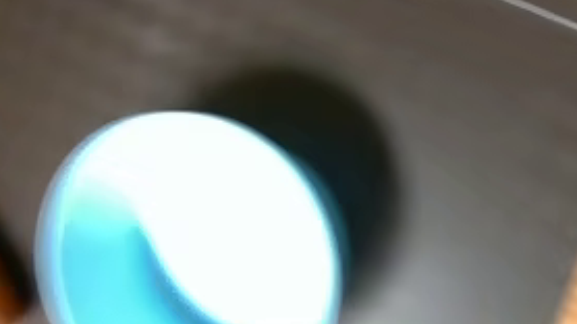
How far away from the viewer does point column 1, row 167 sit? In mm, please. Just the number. 355
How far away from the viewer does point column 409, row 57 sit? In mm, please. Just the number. 271
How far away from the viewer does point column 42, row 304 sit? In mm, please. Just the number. 351
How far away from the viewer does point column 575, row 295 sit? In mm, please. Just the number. 248
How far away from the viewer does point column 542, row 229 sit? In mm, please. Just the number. 253
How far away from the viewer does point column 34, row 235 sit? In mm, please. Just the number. 350
